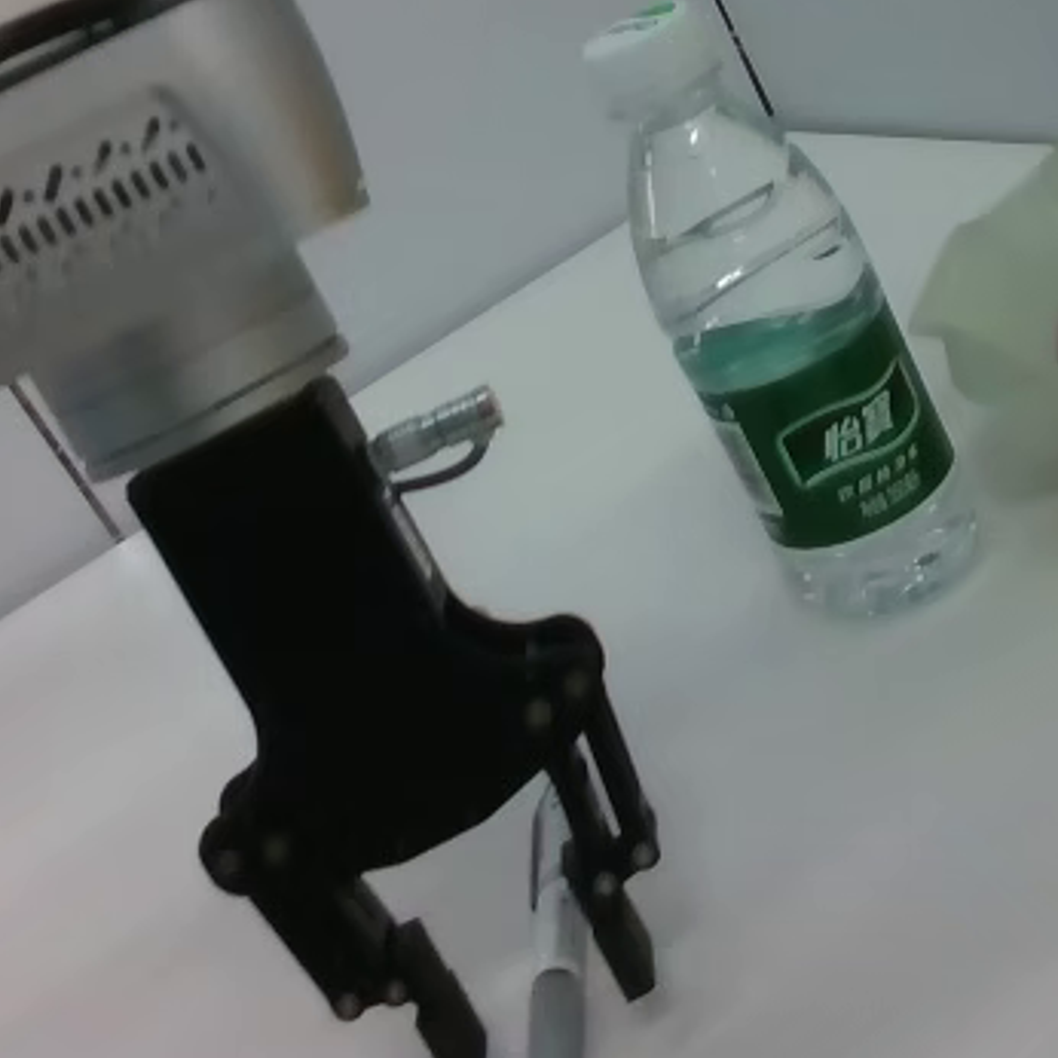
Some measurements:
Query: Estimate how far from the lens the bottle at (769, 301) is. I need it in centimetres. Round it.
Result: 49 cm, roughly.
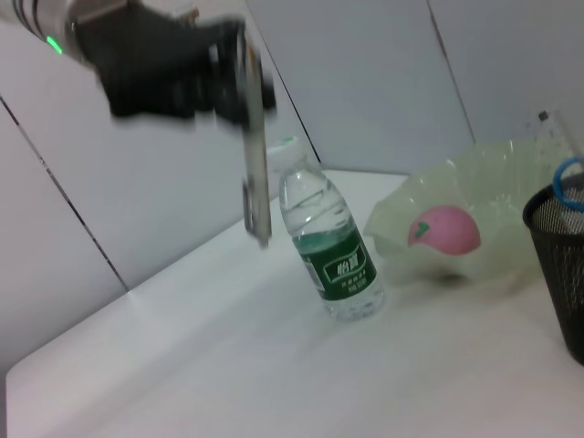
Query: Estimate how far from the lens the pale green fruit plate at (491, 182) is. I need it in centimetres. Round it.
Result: 60 cm, roughly.
